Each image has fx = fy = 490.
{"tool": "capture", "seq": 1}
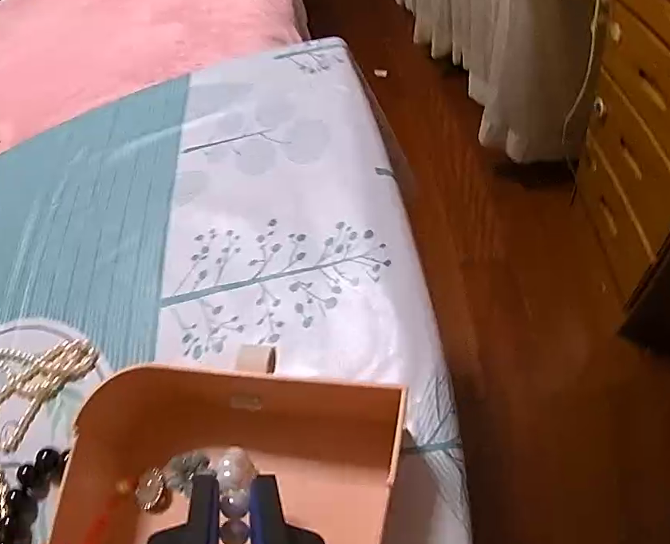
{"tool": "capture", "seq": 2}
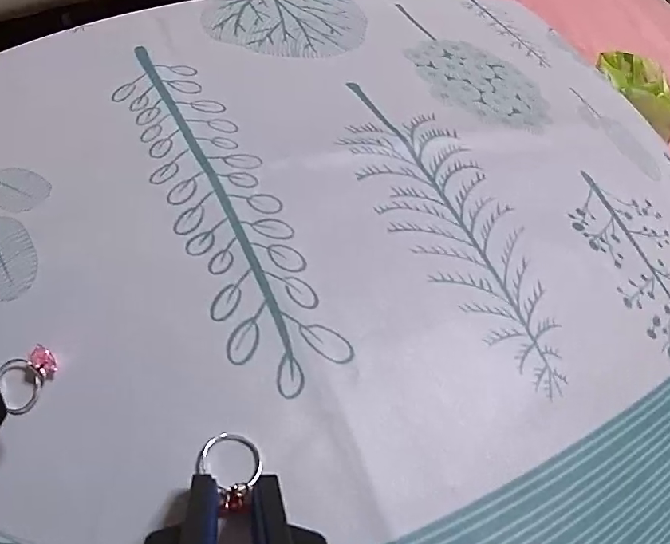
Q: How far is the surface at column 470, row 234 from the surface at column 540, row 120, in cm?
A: 11.4
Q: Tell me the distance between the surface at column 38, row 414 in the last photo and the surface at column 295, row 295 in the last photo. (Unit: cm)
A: 8.7
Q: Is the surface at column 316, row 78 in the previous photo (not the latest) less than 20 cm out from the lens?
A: No
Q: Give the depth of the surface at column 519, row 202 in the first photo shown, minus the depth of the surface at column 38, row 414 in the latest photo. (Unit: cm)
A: 97.8
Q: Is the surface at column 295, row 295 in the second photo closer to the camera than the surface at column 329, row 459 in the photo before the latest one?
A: Yes
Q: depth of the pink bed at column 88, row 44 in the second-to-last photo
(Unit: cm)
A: 80.6
